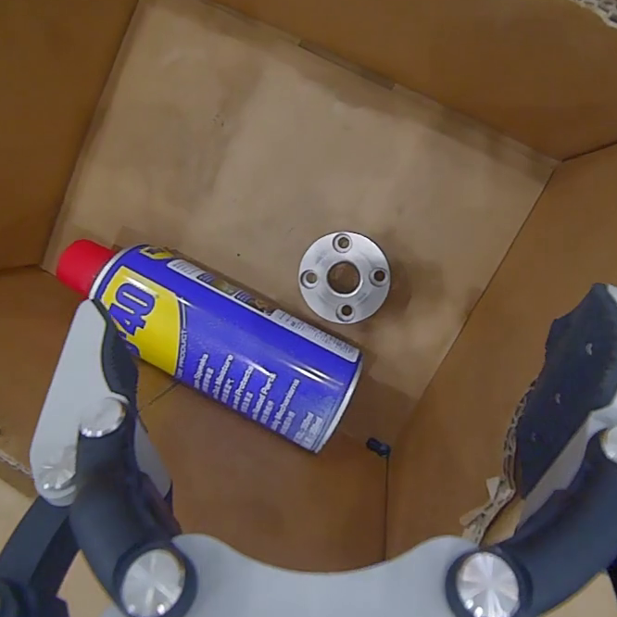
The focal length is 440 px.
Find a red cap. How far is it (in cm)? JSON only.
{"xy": [85, 258], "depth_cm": 26.3}
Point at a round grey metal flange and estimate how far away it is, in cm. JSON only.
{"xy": [345, 278], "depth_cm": 26.8}
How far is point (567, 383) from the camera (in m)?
0.09
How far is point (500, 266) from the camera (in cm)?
26.7
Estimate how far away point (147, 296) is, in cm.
24.2
